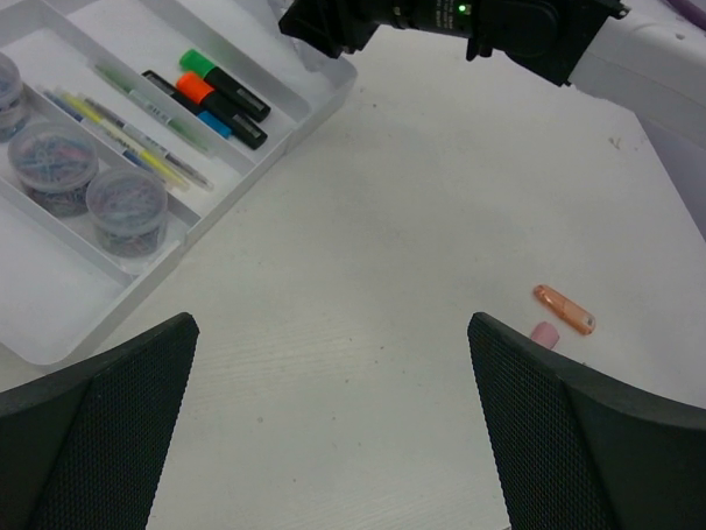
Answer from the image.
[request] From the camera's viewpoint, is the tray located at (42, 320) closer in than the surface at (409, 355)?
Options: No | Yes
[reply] Yes
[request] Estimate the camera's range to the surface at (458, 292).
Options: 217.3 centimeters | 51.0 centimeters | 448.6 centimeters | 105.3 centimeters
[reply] 51.0 centimeters
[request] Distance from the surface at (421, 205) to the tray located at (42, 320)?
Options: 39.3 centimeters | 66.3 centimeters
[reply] 39.3 centimeters
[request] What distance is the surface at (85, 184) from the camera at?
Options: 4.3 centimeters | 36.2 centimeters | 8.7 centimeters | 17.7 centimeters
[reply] 36.2 centimeters
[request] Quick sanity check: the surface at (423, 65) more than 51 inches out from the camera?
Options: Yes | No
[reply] No
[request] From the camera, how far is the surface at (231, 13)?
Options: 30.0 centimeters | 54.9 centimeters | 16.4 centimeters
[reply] 54.9 centimeters
